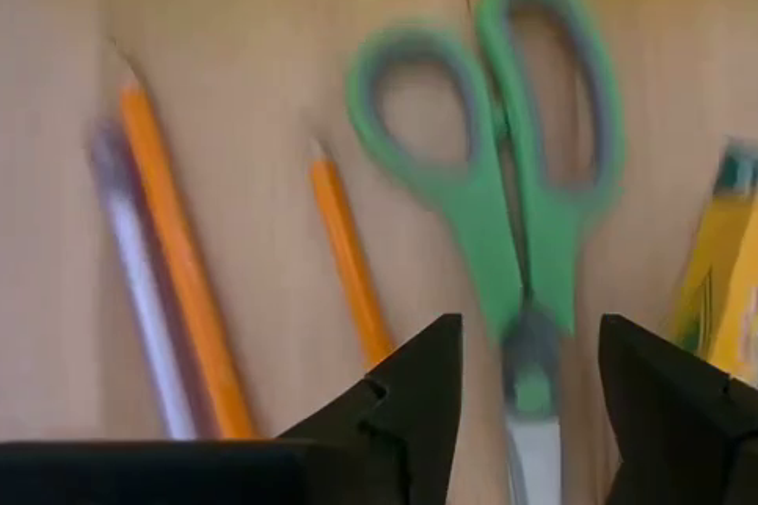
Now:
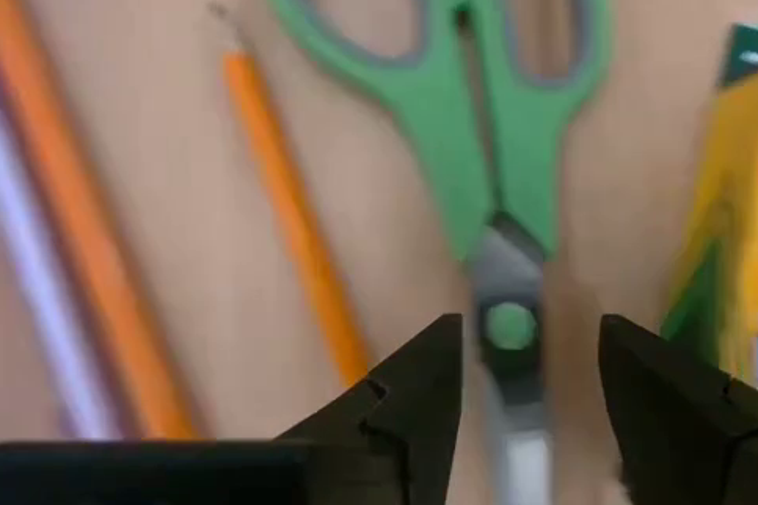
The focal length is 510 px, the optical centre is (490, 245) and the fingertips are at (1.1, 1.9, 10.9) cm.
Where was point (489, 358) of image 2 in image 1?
[511, 401]
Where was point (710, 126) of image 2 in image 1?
[700, 226]
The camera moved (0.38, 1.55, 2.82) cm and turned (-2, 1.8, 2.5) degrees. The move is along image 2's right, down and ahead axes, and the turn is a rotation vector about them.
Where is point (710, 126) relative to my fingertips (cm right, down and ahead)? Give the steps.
Match in image 1: (700, 226)
Lens distortion: small
With the camera's turn undone = (700, 226) rotated by (2, -1.8, -2.5) degrees = (681, 200)
Disparity in y = 200 - 126 = 74 px
Pixels from centre = 200 - 245 = -45 px
Depth = (focal length * move down - pixels from centre * move ahead) / disparity = (510 * 1.55 - (-45) * 2.82) / 74 = (790.5 - (-126.9)) / 74 = 917.4 / 74 = 12.4 cm
Right of the camera = (x - centre x) * depth / focal length = (710 - 490) * 12.4 / 510 = 5.3 cm
Down from the camera = (y - centre y) * depth / focal length = (126 - 245) * 12.4 / 510 = -2.9 cm
From the fingertips = (right, down, depth) - fingertips = (5.3, -2.9, 12.4) - (1.1, 1.9, 10.9) = (4.2, -4.8, 1.5) cm
Would the fingertips close on that exact spot? no
